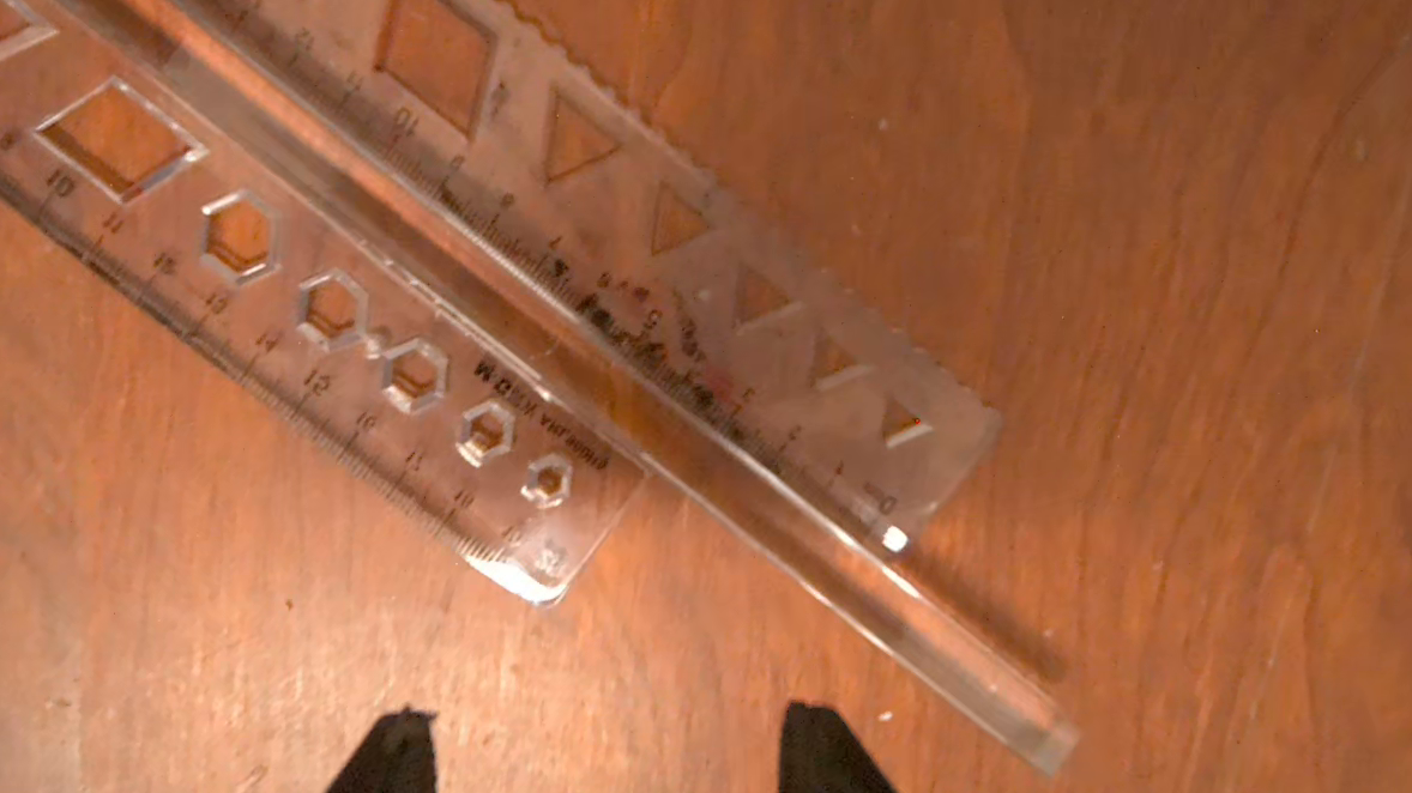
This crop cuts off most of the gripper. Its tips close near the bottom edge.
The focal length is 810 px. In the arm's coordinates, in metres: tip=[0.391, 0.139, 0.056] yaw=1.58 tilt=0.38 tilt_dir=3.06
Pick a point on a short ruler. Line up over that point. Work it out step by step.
Short ruler: pixel (176, 38)
Spot straight below the gripper: (618, 597)
Error right in the picture: about -0.070 m
Error up in the picture: about 0.087 m
Picture right, in the arm's axes = (cos(yaw), sin(yaw)) = (cos(1.58), sin(1.58)) = (-0.009, 1.000)
Picture up, in the arm's axes = (-sin(yaw), cos(yaw)) = (-1.000, -0.009)
Move = error right * picture right + error up * picture up = -0.070 * (-0.009, 1.000) + 0.087 * (-1.000, -0.009) = (-0.086, -0.071) m
Target = tip + move = (0.391, 0.139) + (-0.086, -0.071) = (0.305, 0.068) m
Length of the move = sqrt((-0.086)^2 + (-0.071)^2) = 0.112 m
Lined up before the move (within 0.02 m)? 0.112 >= 0.02, so no
